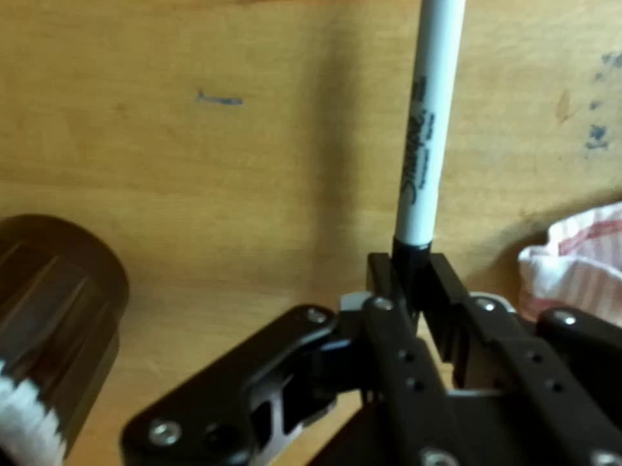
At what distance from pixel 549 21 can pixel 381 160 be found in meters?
0.065

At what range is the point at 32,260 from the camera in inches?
5.66

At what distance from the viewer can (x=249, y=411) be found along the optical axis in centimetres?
9.2

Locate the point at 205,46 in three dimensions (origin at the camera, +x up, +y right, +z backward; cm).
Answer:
(5.8, -3.3, -14.8)

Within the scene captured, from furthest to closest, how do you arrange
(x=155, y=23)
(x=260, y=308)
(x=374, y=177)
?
(x=260, y=308) → (x=374, y=177) → (x=155, y=23)

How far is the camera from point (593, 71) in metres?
0.151

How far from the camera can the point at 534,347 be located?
10.0 cm

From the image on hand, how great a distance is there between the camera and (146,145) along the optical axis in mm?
163

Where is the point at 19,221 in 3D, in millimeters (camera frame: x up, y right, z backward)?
(4, -103, -170)

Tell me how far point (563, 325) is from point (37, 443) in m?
0.131

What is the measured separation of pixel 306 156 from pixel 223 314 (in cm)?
7.7

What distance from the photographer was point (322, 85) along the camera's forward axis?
0.154 meters

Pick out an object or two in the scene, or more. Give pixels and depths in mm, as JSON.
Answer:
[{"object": "marker", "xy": [429, 130], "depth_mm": 138}, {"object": "dark brown cup", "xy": [35, 291], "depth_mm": 136}]

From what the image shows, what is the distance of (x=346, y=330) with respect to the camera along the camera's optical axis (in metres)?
0.124

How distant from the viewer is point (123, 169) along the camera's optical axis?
0.168m

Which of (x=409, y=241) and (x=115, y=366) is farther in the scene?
(x=115, y=366)

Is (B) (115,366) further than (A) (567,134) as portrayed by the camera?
Yes

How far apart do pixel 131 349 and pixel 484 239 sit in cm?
15.4
